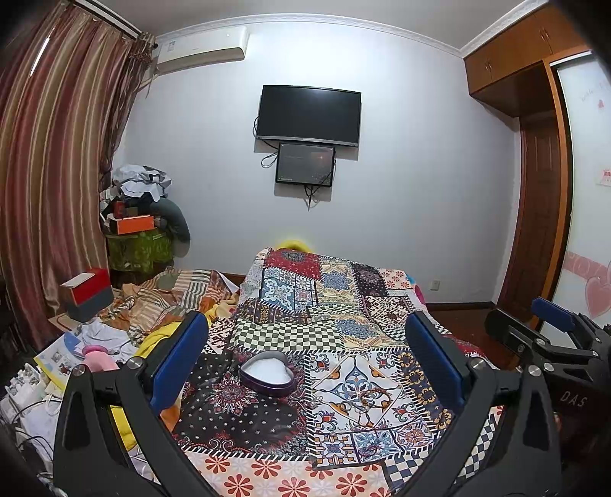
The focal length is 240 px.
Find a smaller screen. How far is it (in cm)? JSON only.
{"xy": [305, 164], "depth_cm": 155.8}
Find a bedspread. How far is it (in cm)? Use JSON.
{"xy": [343, 328], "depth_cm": 58.3}
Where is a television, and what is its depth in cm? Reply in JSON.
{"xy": [308, 114], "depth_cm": 148.0}
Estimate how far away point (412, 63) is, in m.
1.392
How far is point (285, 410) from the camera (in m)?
0.320
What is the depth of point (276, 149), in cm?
160.7
